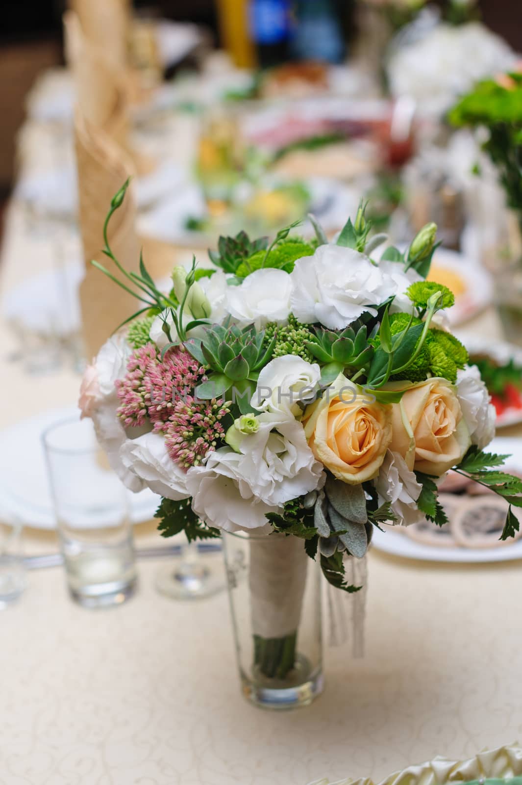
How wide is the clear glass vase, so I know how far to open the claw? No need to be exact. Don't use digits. sixty-one millimetres
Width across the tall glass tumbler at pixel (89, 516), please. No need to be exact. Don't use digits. fifty-eight millimetres
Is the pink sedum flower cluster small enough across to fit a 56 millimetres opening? nope
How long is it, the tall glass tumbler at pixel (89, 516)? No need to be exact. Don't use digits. one hundred fifty millimetres
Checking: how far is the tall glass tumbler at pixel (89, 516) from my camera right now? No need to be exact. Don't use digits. one thousand twenty-eight millimetres
